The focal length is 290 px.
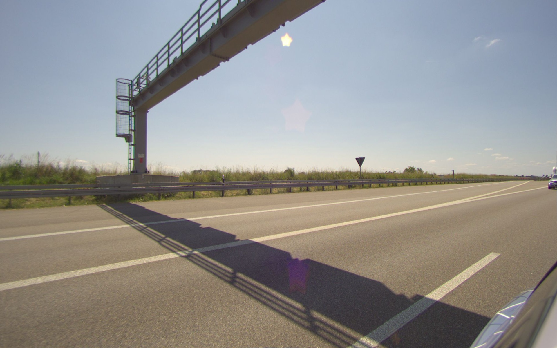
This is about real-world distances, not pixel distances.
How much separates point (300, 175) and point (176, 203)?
15.4 m

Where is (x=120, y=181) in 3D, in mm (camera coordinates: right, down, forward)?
(-8659, 610, 16170)

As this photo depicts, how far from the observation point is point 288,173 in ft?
87.8

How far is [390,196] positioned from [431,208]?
232 inches

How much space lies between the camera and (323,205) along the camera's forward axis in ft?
42.6

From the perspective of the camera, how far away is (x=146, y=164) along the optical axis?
17.8 metres

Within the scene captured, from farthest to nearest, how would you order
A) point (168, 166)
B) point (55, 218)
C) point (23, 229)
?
point (168, 166) > point (55, 218) > point (23, 229)

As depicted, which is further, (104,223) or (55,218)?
(55,218)

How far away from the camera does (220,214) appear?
33.6 ft

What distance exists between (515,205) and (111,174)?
70.1 ft

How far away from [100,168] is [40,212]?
806cm

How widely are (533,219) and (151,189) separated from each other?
1606 cm

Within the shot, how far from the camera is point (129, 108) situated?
17.0 meters

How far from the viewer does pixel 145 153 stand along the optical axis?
17.5 meters

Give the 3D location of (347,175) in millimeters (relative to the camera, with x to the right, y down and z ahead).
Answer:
(8020, 505, 31651)

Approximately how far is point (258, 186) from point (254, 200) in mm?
4895

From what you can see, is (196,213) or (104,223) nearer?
(104,223)

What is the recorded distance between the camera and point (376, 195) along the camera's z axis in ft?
61.8

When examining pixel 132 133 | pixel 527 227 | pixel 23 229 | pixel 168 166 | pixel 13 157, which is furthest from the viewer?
pixel 168 166

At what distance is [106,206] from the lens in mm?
12519

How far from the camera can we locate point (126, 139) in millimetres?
17290

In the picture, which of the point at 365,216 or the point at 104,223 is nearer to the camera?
the point at 104,223

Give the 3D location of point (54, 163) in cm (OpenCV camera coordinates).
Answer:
(-1208, -37, 1577)
